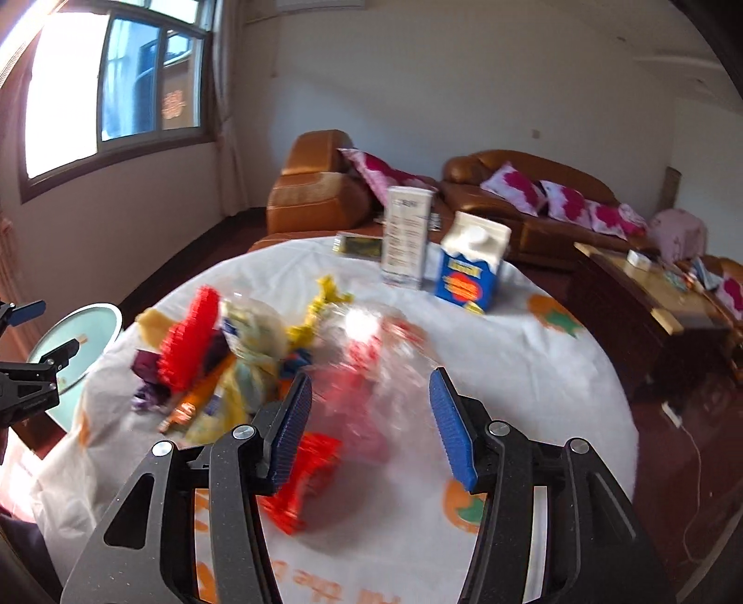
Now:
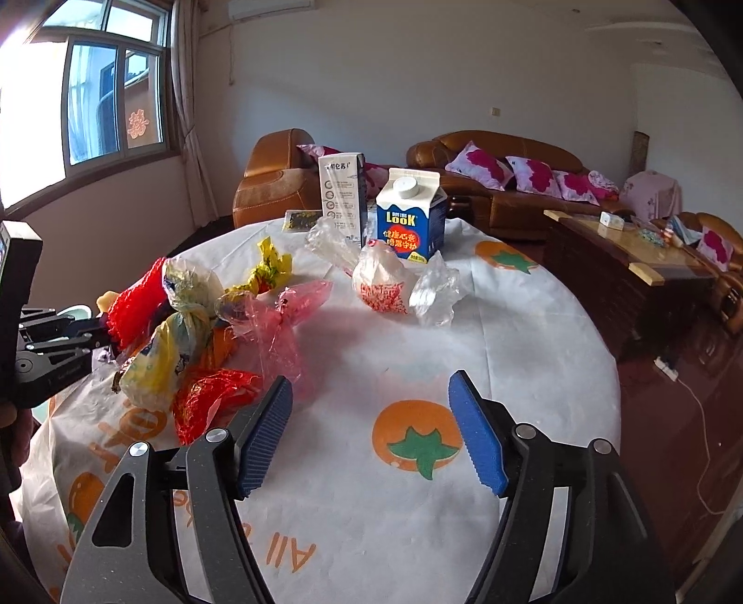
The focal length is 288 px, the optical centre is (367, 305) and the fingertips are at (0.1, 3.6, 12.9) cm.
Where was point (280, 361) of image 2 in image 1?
[355, 424]
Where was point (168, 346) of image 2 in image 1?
[237, 407]
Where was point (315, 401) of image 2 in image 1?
[389, 464]
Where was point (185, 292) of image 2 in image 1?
[251, 341]
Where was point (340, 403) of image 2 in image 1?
[412, 466]
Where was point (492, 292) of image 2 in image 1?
[544, 356]
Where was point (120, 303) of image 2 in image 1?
[171, 341]
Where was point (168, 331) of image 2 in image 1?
[236, 388]
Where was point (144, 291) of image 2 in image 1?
[196, 325]
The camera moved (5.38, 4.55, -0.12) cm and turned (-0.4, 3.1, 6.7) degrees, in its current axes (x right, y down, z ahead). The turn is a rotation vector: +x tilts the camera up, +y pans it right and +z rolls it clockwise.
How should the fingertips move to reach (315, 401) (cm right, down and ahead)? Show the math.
Same point in image 1: (389, 464)
Lens distortion: too large to triangulate
Depth ≈ 18.1 cm
Right of the camera ≈ -3.5 cm
Down from the camera ≈ 6.4 cm
Offset = (right, down, depth) − fingertips = (-3.5, 6.4, 18.1) − (0.1, 3.6, 12.9) = (-3.6, 2.8, 5.2) cm
If I closed now, would that point be between the fingertips? no
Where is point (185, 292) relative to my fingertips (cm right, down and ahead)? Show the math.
Same point in image 1: (251, 341)
Lens distortion: too large to triangulate
Depth ≈ 19.7 cm
Right of the camera ≈ -14.6 cm
Down from the camera ≈ -1.0 cm
Offset = (right, down, depth) − fingertips = (-14.6, -1.0, 19.7) − (0.1, 3.6, 12.9) = (-14.7, -4.6, 6.8) cm
If I closed now, would that point be between the fingertips? no
